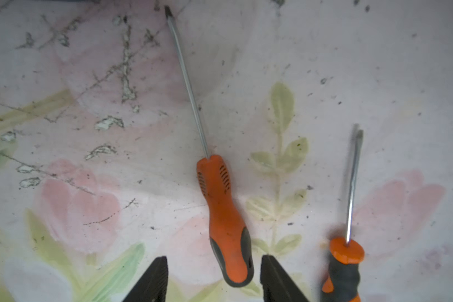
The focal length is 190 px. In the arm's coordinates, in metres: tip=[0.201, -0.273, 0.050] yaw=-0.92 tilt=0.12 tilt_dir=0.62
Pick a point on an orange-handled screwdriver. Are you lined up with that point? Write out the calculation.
Orange-handled screwdriver: at (225, 224)
Going straight down, the gripper lands at: (214, 239)
Offset right in the image: about 0.007 m
Offset up in the image: about 0.009 m
Image right, in the arm's axes = (cos(yaw), sin(yaw)) = (cos(-0.92), sin(-0.92)) = (0.606, -0.796)
Image up, in the arm's axes = (-sin(yaw), cos(yaw)) = (0.796, 0.606)
Move = offset right * image right + offset up * image up = 0.007 * (0.606, -0.796) + 0.009 * (0.796, 0.606) = (0.011, 0.000) m
New position = tip + move = (0.201, -0.273) + (0.011, 0.000) = (0.212, -0.273) m
Length of the move = sqrt(0.011^2 + 0.000^2) = 0.011 m
Lined up (within 0.02 m)? 0.011 < 0.02, so yes
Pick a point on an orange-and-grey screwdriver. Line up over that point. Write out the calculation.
Orange-and-grey screwdriver: at (344, 276)
Going straight down, the gripper lands at: (214, 239)
Offset right in the image: about 0.089 m
Offset up in the image: about -0.032 m
Image right, in the arm's axes = (cos(yaw), sin(yaw)) = (cos(-0.92), sin(-0.92)) = (0.606, -0.796)
Image up, in the arm's axes = (-sin(yaw), cos(yaw)) = (0.796, 0.606)
Move = offset right * image right + offset up * image up = 0.089 * (0.606, -0.796) + (-0.032) * (0.796, 0.606) = (0.028, -0.090) m
New position = tip + move = (0.201, -0.273) + (0.028, -0.090) = (0.229, -0.363) m
Length of the move = sqrt(0.028^2 + (-0.090)^2) = 0.094 m
Lined up to begin with (within 0.02 m)? 0.094 >= 0.02, so no
